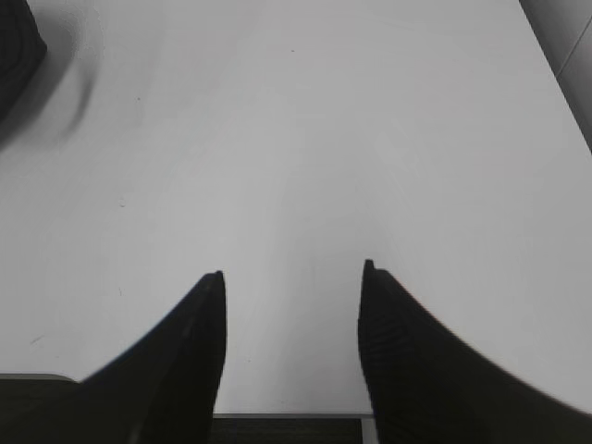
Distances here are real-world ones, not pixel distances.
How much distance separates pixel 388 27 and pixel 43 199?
1.348ft

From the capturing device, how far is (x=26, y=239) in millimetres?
378

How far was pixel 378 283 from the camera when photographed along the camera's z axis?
0.108 m

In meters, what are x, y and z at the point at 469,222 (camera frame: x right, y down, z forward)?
(0.146, 0.015, 0.388)

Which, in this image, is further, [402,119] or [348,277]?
[402,119]

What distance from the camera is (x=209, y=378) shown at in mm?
99

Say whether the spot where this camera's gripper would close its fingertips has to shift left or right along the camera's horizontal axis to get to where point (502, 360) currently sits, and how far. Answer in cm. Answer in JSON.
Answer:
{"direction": "right", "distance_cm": 14.6}

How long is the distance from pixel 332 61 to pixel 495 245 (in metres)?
0.263

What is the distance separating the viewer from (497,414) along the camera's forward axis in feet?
0.203

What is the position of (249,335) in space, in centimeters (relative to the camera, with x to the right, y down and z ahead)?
(-3.6, 9.5, 33.3)

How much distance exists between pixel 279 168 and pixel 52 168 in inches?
8.21

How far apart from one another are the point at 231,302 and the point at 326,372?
0.288 ft

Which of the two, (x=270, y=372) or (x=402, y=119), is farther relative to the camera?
(x=402, y=119)

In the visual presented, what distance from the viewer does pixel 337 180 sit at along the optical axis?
16.26 inches

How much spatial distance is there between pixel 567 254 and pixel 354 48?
30.4 centimetres

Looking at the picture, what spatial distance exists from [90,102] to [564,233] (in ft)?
1.516

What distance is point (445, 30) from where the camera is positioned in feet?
1.751

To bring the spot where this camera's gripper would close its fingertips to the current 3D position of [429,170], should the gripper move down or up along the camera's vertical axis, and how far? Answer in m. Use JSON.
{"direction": "up", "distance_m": 0.057}

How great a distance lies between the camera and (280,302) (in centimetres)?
34.8

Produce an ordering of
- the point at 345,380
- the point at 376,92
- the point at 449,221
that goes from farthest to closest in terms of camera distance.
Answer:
1. the point at 376,92
2. the point at 449,221
3. the point at 345,380

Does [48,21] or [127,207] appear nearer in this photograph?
[127,207]

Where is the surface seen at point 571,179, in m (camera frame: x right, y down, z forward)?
(0.246, -0.023, 0.412)

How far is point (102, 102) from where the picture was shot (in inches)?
18.46

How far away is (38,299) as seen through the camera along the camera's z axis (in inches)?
13.73

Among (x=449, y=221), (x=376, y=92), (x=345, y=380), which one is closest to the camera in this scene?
(x=345, y=380)

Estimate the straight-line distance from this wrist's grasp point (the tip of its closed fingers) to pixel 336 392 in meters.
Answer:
0.218

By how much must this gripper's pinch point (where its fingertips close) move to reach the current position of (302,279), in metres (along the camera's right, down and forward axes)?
(0.004, 0.034, 0.237)
